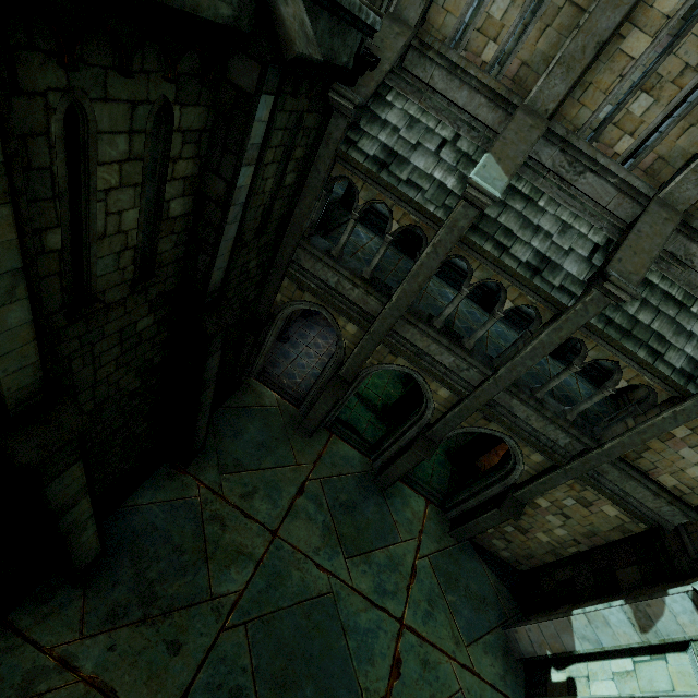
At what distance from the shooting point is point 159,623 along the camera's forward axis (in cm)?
746

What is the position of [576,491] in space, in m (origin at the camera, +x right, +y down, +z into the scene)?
(6.37, 3.99, 9.77)

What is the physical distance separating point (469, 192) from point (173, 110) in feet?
16.7

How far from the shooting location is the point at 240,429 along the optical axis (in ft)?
37.0

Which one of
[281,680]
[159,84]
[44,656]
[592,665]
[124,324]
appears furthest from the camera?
[592,665]

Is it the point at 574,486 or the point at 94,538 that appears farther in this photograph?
the point at 574,486

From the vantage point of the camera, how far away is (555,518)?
10.6 meters

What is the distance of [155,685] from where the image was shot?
6.86m

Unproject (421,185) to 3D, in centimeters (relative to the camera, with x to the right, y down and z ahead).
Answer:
(154, -345, 739)

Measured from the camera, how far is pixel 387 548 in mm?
10891

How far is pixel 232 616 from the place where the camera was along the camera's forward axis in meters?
8.08

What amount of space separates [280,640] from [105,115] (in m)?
10.3

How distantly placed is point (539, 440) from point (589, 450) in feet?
3.73

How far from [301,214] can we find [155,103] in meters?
4.88

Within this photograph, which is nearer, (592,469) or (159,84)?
(159,84)

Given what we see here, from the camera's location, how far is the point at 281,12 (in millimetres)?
3637

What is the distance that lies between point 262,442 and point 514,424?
24.8ft

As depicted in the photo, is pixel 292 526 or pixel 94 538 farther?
pixel 292 526

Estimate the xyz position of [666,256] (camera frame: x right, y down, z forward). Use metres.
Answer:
(6.74, -1.95, 7.40)

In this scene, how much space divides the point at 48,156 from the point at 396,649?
12.0 m

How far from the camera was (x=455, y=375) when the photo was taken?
30.8 ft

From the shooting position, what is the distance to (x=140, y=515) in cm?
855

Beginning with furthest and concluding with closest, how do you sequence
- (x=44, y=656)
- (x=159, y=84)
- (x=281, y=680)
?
(x=281, y=680), (x=44, y=656), (x=159, y=84)
